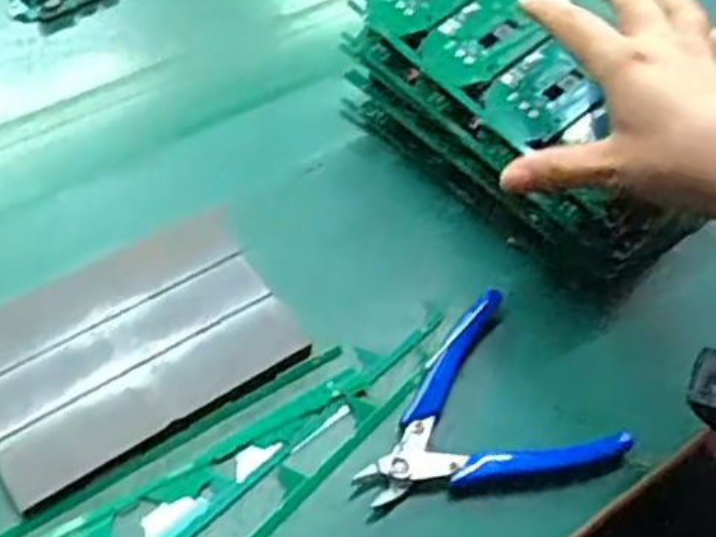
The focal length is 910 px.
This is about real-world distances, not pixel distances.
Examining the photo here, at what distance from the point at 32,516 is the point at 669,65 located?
33.3cm

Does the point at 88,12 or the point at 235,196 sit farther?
the point at 88,12

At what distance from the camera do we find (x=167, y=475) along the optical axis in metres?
0.399

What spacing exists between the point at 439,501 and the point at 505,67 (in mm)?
229

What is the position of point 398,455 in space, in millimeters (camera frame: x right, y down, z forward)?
(18, 84, 410)

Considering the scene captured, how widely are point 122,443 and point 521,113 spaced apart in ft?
0.841

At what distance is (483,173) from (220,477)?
21.5 centimetres

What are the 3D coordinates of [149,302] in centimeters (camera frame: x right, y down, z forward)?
(-10.1, 1.7, 44.1)

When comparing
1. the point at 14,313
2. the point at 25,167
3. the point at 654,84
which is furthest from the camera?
the point at 25,167

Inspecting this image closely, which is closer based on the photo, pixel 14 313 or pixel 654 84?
pixel 654 84

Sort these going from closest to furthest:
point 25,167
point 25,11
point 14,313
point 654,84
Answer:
point 654,84, point 14,313, point 25,167, point 25,11

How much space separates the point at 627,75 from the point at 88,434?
283 mm

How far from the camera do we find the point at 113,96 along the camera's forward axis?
1.812 feet

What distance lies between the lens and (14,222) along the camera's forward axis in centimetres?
50.7

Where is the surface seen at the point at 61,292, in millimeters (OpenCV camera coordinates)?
(-148, 12, 454)

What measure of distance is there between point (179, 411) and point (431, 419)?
0.378ft

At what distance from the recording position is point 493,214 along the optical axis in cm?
49.9

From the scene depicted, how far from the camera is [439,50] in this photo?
0.496 m

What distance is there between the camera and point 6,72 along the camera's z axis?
0.567 m

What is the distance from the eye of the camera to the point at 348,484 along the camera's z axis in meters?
0.404

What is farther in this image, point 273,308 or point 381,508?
point 273,308

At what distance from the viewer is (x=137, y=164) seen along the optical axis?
0.545 m

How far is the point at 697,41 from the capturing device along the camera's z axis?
1.375ft
